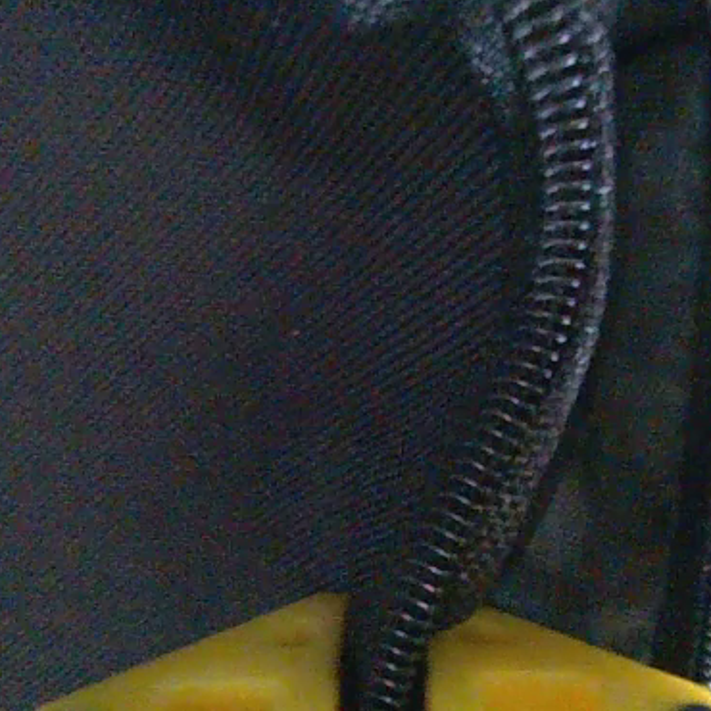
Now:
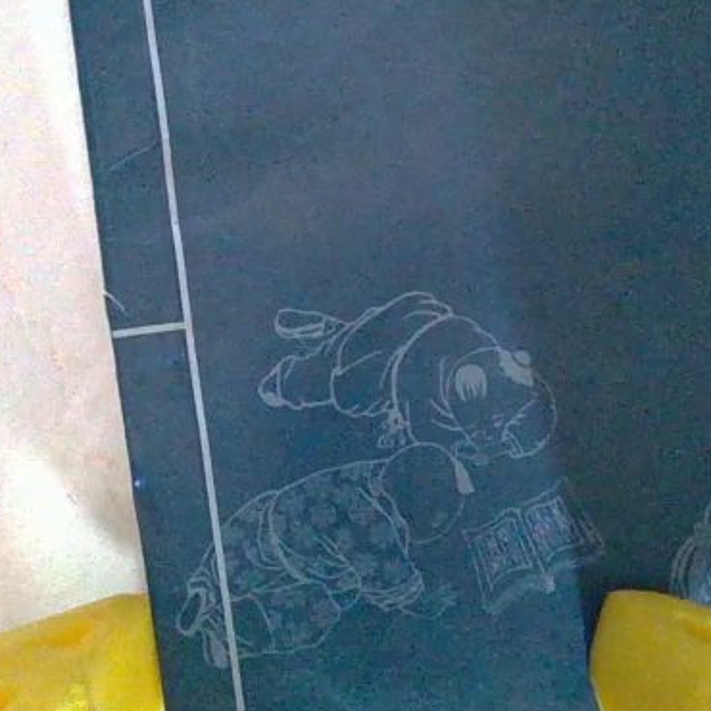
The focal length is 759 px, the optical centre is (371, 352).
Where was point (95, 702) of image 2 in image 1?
on the gripper
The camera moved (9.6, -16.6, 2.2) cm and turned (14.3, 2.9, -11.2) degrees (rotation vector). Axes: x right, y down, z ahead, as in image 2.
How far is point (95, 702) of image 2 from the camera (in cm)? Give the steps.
Match in image 1: it moves with the camera, so can't triangulate
Estimated depth ≈ 7.2 cm
